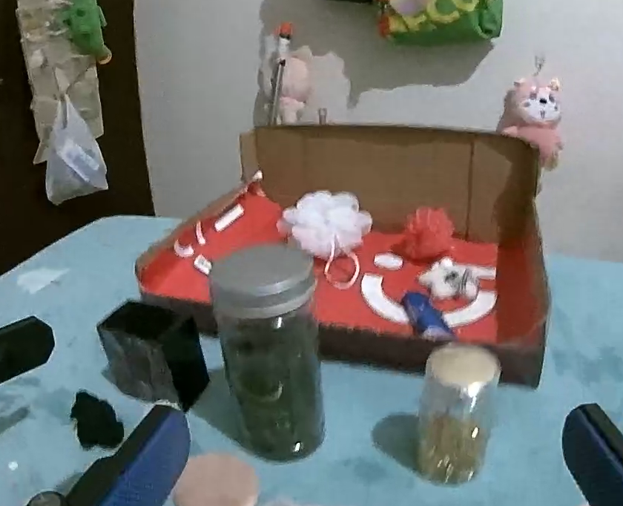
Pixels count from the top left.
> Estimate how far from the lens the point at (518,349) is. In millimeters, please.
It's roughly 286mm from the lens.
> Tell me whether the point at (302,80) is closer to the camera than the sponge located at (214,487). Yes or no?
no
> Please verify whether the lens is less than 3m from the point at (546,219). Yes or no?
yes
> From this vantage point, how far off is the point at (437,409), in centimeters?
About 22.3cm.
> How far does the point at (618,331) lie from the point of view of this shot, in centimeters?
Depth: 35.2cm.
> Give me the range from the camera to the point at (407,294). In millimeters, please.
Maybe 415mm.
